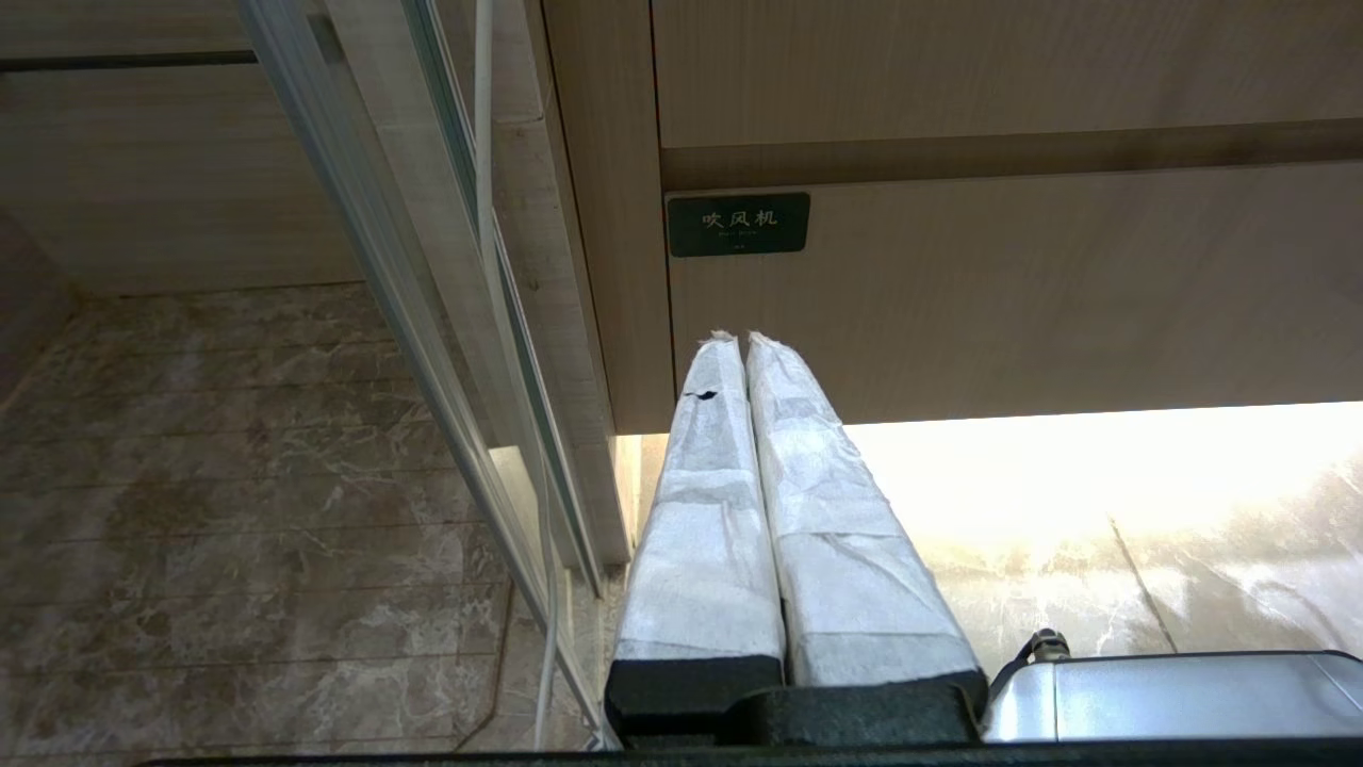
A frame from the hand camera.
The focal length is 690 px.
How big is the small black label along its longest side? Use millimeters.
101
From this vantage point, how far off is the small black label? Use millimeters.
488
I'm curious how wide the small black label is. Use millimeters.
44
